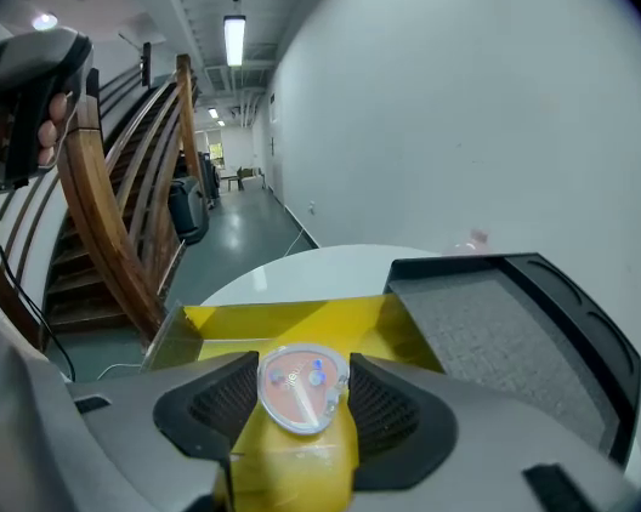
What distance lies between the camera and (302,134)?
5.059ft

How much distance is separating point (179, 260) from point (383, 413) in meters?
1.855

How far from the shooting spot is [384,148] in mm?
706

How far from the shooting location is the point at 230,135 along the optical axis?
3.576 metres

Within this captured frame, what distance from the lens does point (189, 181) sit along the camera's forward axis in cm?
157.1

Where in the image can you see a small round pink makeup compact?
(305, 388)

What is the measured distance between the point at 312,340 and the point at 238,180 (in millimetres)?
4615

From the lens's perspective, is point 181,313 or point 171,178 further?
point 171,178

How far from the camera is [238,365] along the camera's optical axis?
0.238ft

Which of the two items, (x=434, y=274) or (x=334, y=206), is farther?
(x=334, y=206)

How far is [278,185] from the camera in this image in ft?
9.623

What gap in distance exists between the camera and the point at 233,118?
342.7 centimetres

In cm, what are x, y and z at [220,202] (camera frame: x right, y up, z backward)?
(-190.7, 105.9, -317.9)

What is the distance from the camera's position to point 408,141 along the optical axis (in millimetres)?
584

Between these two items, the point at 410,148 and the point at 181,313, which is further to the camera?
the point at 410,148

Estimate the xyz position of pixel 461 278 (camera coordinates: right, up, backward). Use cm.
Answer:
(13.0, -1.9, -14.6)

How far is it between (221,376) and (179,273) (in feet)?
5.482

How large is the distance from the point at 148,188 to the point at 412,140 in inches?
59.71
